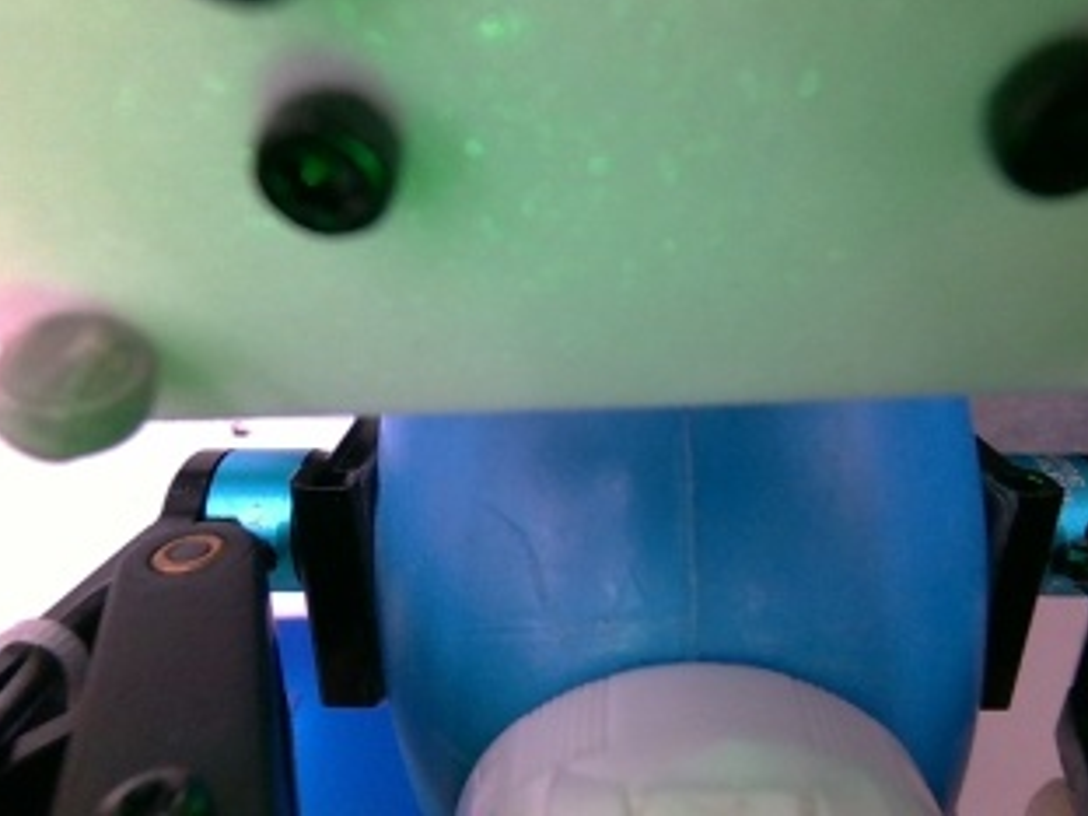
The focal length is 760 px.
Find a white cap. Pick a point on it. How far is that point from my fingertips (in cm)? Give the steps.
Where the fingertips would meet: pixel (639, 446), depth ≈ 11.4 cm
White cap: pixel (680, 737), depth ≈ 5.8 cm
Forward = object depth − fingertip depth = 5.8 − 11.4 = -5.6 cm
Right of the fingertips ≈ -0.1 cm
Down from the fingertips ≈ 1.9 cm
Straight-line distance = √(forward² + right² + down²) = √((-5.6)² + (-0.1)² + 1.9²) = 5.9 cm
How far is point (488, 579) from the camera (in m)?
0.07
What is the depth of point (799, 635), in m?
0.07
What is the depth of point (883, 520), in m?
0.07
